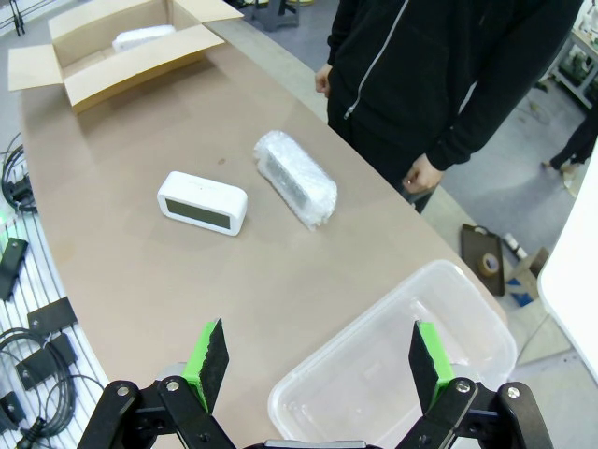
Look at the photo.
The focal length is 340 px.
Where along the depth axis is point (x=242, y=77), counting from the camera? 29.5 inches.
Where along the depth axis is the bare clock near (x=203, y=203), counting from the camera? 19.2 inches.
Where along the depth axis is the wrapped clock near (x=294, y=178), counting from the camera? 20.8 inches.
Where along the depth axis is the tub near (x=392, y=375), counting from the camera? 18.6 inches.
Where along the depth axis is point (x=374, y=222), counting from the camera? 23.6 inches.
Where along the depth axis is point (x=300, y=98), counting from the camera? 80.1 inches.
